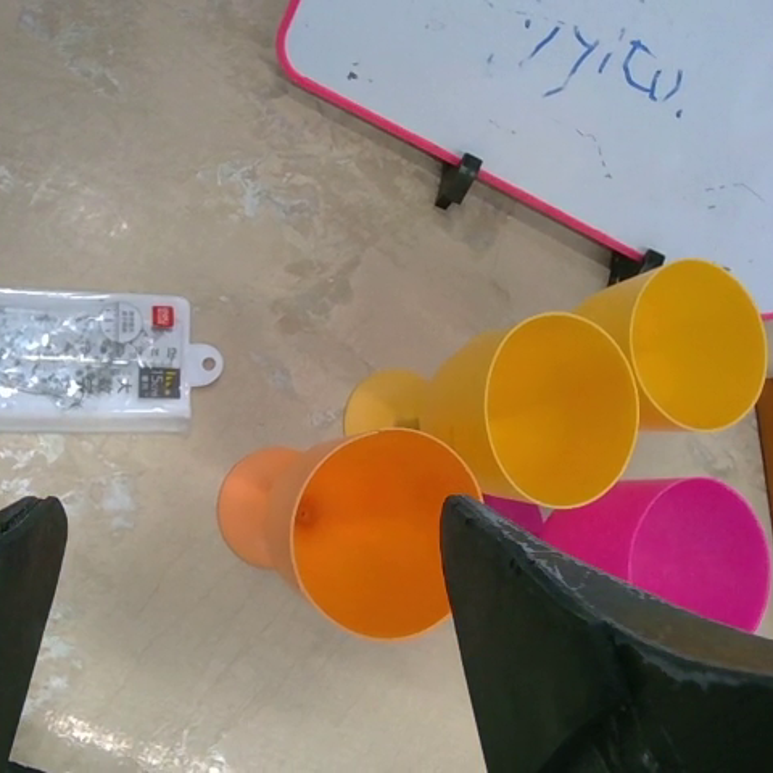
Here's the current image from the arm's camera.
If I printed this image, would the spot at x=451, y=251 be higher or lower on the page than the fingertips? higher
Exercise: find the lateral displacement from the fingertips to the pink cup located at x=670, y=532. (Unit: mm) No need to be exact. right: 211 mm
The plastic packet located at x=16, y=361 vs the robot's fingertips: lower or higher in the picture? higher
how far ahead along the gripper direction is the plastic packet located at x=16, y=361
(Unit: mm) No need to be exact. about 194 mm
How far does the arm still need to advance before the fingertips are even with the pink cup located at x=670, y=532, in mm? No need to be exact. about 108 mm
